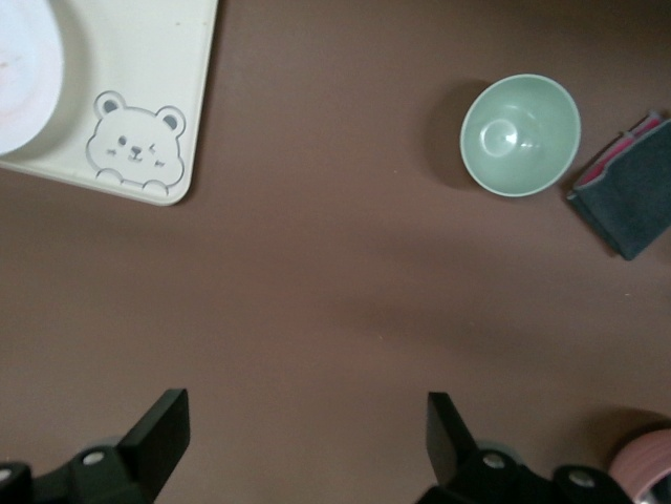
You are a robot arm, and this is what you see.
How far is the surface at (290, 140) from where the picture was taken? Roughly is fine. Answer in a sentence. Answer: The surface at (290, 140) appears at a camera distance of 467 mm.
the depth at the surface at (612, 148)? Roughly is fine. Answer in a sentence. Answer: The distance from the camera to the surface at (612, 148) is 456 mm.
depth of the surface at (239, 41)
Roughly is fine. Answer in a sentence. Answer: The z-distance from the camera to the surface at (239, 41) is 442 mm.
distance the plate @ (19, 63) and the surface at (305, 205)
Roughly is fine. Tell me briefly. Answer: Straight-line distance, the plate @ (19, 63) to the surface at (305, 205): 347 mm.
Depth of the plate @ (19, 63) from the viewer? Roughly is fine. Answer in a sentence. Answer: The z-distance from the camera to the plate @ (19, 63) is 440 mm.
